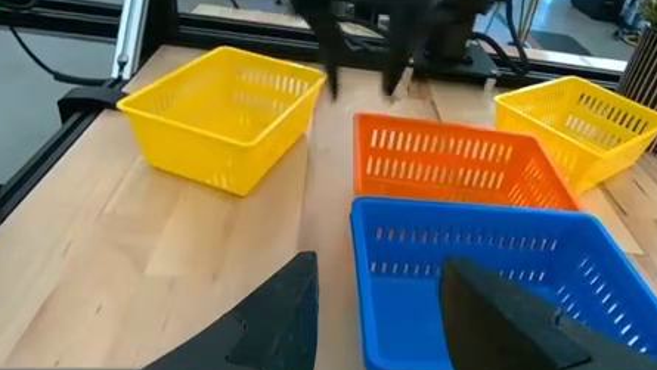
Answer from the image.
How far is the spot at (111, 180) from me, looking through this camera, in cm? About 36.8 cm.
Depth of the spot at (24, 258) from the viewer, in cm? About 29.6 cm.
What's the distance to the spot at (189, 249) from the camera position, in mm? About 319 mm.
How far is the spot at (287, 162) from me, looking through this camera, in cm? About 41.7 cm.
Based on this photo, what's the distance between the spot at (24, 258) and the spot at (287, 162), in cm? About 20.3 cm.
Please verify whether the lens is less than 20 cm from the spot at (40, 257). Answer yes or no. No.
